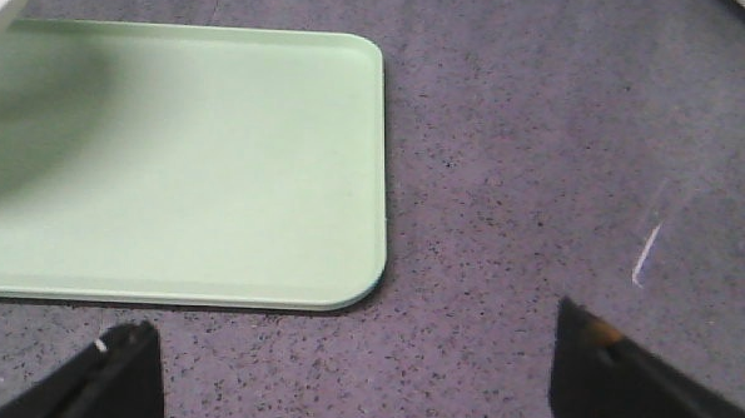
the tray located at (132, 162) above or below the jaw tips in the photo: above
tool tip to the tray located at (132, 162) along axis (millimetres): 273
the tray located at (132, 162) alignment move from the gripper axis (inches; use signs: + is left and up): (+5.4, -1.8)
